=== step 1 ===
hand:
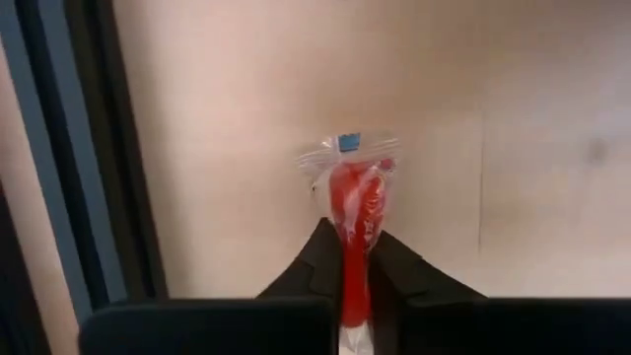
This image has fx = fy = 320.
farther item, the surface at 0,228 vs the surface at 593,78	surface at 0,228
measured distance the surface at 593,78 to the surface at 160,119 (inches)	5
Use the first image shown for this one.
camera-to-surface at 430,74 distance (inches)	4
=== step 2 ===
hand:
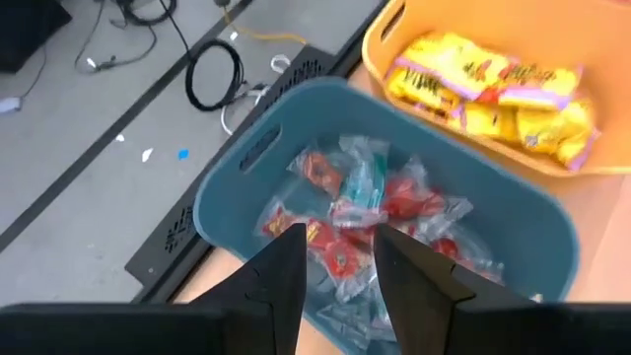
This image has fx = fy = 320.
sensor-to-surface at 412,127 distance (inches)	8
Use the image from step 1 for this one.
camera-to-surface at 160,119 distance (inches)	4
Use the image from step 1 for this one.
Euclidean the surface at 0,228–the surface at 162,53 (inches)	3
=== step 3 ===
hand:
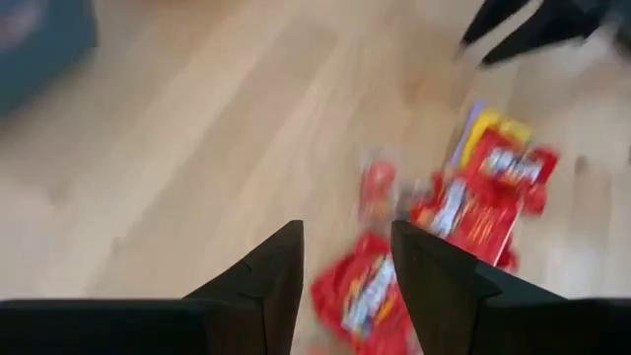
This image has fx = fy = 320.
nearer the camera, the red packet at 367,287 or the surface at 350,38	red packet at 367,287
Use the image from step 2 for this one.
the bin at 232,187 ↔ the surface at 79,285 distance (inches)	51
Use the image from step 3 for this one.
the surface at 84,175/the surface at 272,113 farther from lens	surface at 272,113
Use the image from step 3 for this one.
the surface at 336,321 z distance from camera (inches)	8
